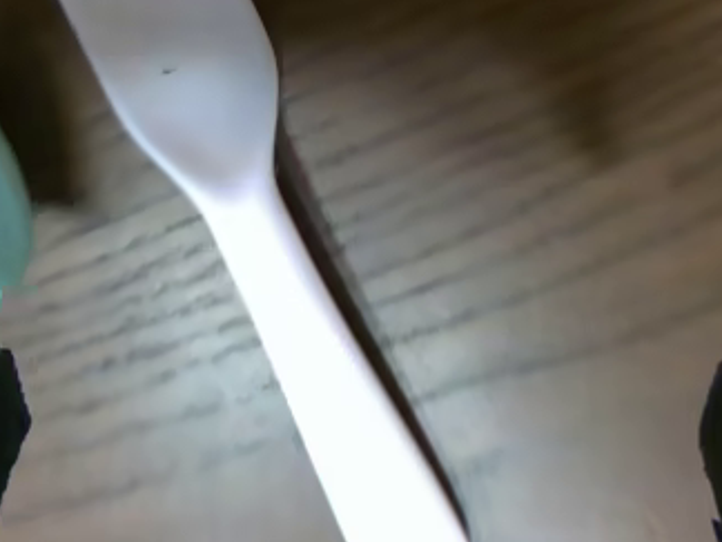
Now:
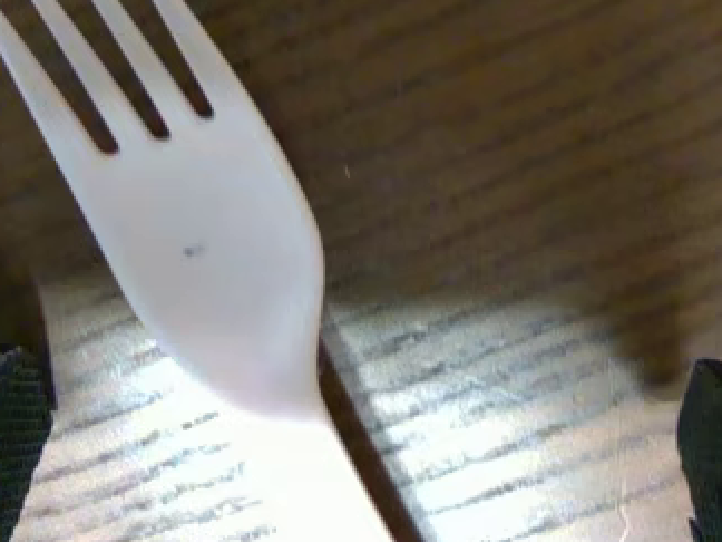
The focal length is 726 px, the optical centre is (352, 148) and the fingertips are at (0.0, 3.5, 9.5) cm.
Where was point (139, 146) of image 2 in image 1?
out of view
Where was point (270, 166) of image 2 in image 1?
out of view
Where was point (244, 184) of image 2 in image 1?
[211, 11]
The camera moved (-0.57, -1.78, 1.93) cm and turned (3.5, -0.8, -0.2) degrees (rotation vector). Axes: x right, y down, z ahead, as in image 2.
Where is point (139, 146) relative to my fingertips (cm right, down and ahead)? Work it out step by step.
Match in image 1: out of view, so can't triangulate
Estimated depth ≈ 8.6 cm
Right of the camera = (x - centre x) * depth / focal length = (139 - 352) * 8.6 / 726 = -2.5 cm
Down from the camera = (y - centre y) * depth / focal length = (146 - 148) * 8.6 / 726 = 0.0 cm
From the fingertips = (right, down, depth) - fingertips = (-2.5, 0.0, 8.6) - (0.0, 3.5, 9.5) = (-2.5, -3.5, -0.9) cm
Between the fingers? no
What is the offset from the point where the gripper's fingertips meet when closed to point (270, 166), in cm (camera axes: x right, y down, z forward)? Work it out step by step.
Match in image 1: out of view, so can't triangulate
Estimated depth ≈ 8.6 cm
Right of the camera = (x - centre x) * depth / focal length = (270 - 352) * 8.6 / 726 = -1.0 cm
Down from the camera = (y - centre y) * depth / focal length = (166 - 148) * 8.6 / 726 = 0.2 cm
From the fingertips = (right, down, depth) - fingertips = (-1.0, 0.2, 8.6) - (0.0, 3.5, 9.5) = (-1.0, -3.3, -0.9) cm
Between the fingers? no
